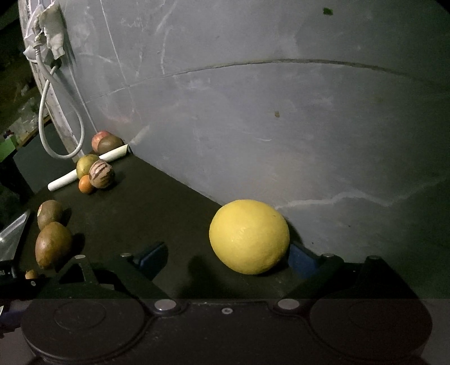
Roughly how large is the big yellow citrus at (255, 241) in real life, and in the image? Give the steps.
Actual size ≈ 5.9 cm
Opposite edges: (221, 207), (277, 263)
Size in the image = √((277 - 221)² + (263 - 207)²) = 79 px
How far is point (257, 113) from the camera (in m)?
0.117
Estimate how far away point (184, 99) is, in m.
0.161
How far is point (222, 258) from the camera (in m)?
0.149
